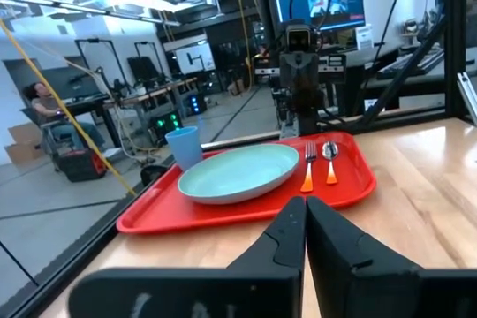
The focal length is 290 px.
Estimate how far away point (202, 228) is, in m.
0.461
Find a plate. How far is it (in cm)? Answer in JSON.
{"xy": [241, 171], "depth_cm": 63.1}
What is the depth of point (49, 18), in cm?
428.3
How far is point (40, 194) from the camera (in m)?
3.646
